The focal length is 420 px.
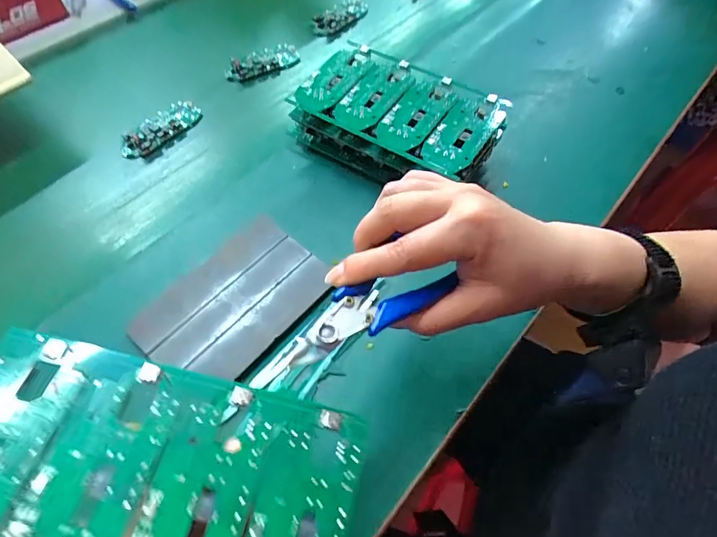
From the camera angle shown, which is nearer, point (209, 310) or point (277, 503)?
point (277, 503)

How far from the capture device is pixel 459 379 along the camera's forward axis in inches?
12.50

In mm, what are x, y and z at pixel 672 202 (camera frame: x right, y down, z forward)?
(756, -160, 1023)

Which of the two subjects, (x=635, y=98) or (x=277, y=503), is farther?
(x=635, y=98)

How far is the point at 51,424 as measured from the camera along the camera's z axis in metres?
0.199

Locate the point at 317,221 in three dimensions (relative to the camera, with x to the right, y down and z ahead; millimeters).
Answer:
(-40, -46, 417)

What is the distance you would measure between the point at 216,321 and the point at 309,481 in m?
0.164

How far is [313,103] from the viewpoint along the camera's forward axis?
1.343ft

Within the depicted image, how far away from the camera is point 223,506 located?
198 mm

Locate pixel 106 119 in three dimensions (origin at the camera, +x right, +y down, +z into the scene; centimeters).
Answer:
(-38.9, -23.0, 65.6)

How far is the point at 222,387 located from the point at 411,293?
0.373ft

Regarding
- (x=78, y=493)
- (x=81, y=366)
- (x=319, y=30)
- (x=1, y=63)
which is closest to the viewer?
(x=78, y=493)

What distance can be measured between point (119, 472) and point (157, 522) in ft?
0.094

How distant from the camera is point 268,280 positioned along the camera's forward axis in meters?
0.358

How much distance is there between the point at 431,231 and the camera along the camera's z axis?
0.715ft

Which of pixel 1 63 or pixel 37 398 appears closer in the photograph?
pixel 37 398

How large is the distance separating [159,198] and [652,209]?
1103mm

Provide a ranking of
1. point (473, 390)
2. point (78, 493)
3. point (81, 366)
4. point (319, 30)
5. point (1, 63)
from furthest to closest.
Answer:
1. point (319, 30)
2. point (1, 63)
3. point (473, 390)
4. point (81, 366)
5. point (78, 493)

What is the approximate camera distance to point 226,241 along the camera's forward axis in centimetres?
39.1

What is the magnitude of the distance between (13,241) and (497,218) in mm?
445

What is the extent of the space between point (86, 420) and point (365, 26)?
591 mm

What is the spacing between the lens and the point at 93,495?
189 millimetres

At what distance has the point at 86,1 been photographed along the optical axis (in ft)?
1.951
